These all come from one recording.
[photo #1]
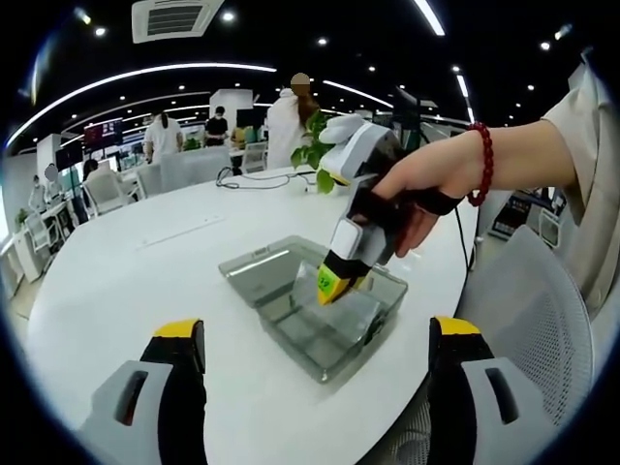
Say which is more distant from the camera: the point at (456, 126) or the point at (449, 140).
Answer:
The point at (456, 126)
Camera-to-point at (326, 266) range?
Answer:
About 7.3 inches
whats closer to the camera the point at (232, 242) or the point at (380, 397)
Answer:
The point at (380, 397)
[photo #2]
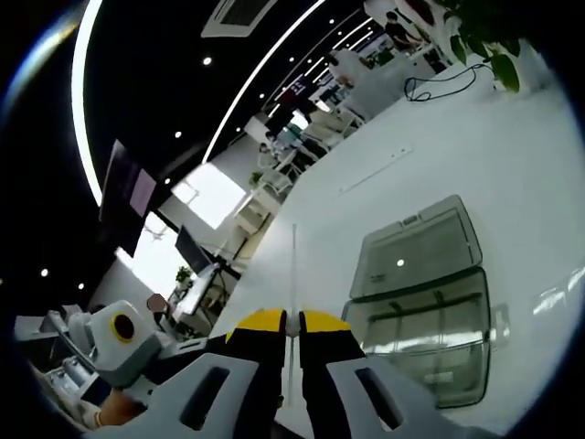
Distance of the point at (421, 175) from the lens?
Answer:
About 12.0 inches
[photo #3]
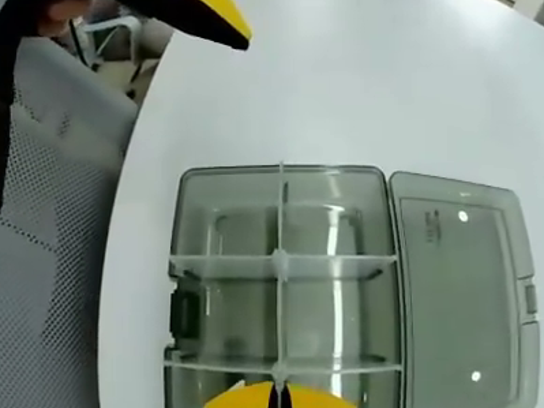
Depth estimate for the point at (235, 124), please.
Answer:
About 9.2 inches
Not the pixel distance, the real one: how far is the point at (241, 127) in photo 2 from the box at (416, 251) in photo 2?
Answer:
About 248.3 inches
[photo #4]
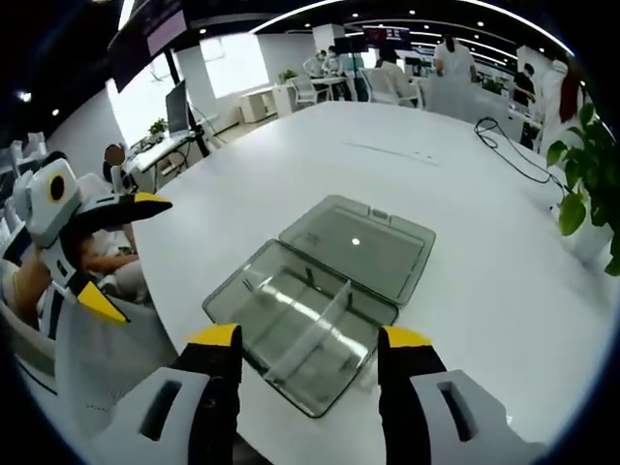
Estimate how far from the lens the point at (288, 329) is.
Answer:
About 7.9 inches
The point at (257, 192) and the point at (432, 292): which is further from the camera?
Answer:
The point at (257, 192)
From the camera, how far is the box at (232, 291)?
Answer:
About 8.3 inches
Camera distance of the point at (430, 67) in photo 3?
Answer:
About 10.4 inches
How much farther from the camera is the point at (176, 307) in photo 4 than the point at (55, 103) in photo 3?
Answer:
2.2 inches
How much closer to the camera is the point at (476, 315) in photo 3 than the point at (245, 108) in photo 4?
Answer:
144.2 inches
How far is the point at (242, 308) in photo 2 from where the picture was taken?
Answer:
About 21.4 inches
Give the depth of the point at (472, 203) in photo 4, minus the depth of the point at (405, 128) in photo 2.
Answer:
-8.0 inches
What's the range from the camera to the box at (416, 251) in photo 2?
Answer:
About 7.8 inches
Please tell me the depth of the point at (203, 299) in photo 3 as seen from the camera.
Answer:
About 6.8 inches
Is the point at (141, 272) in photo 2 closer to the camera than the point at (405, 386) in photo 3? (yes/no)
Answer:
No
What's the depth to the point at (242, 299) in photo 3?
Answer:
About 6.7 inches
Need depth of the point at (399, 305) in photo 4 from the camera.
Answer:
About 6.3 inches
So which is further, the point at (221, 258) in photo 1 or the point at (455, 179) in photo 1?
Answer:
The point at (221, 258) in photo 1
